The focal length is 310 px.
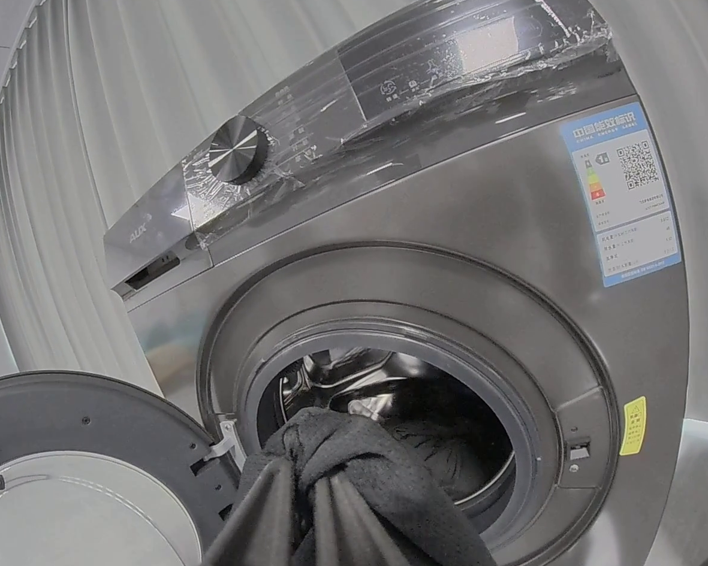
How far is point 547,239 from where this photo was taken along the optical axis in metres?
0.201

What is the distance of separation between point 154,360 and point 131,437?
13.5cm

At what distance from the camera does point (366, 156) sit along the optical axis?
224 millimetres

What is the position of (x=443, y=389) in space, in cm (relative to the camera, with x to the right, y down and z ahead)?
(16.9, 19.1, 54.9)

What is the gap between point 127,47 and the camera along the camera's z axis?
29.41 inches

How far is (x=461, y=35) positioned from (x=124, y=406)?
46.4cm

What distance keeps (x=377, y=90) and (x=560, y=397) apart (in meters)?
0.275

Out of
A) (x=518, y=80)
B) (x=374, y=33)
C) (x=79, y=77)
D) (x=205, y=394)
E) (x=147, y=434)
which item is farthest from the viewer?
(x=79, y=77)

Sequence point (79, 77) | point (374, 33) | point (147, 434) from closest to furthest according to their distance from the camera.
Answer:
point (374, 33)
point (147, 434)
point (79, 77)

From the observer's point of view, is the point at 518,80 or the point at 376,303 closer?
the point at 518,80

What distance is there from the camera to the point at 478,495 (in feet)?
1.119

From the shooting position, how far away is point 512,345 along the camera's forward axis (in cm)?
23.1

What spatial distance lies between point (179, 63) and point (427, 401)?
3.697 ft

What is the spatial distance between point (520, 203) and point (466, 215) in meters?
0.038

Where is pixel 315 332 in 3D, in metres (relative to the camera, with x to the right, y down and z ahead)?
(-0.035, 0.046, 0.281)

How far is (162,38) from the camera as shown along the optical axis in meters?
0.723

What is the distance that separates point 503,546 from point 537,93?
0.420 metres

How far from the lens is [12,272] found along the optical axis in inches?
59.06

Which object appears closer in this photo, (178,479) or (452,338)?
(452,338)

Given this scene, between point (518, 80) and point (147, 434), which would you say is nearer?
point (518, 80)

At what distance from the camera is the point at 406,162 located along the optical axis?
21.8cm

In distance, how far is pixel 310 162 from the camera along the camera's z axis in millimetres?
232

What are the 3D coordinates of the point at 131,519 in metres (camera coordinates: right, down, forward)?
(-0.219, 0.248, 0.213)
